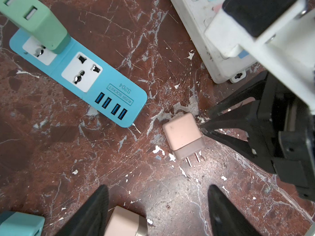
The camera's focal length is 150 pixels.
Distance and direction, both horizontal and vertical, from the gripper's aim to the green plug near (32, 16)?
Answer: Left: 0.105 meters and up: 0.097 meters.
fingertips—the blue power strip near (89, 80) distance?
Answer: 0.138 meters.
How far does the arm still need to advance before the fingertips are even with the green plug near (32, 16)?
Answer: 0.085 meters.
